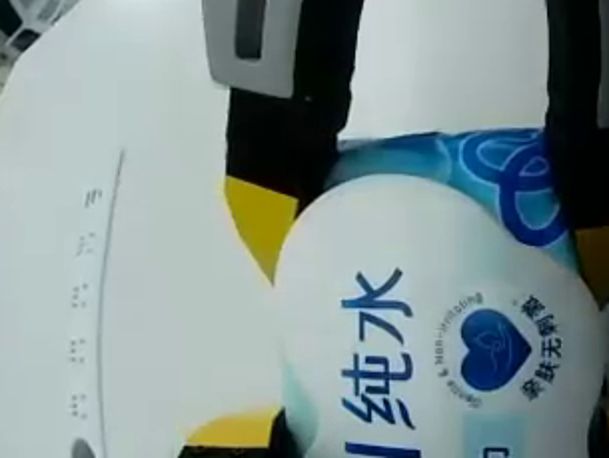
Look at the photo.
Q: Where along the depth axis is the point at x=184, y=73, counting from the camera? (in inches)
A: It's roughly 13.1 in from the lens.
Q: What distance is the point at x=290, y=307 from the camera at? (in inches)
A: Looks like 4.0 in.
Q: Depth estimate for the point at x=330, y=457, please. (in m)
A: Roughly 0.089 m.
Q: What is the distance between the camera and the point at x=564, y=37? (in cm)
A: I'd estimate 6.3 cm.
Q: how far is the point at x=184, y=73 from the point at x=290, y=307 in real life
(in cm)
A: Around 29.1 cm.
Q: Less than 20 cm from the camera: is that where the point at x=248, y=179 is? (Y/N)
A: Y.
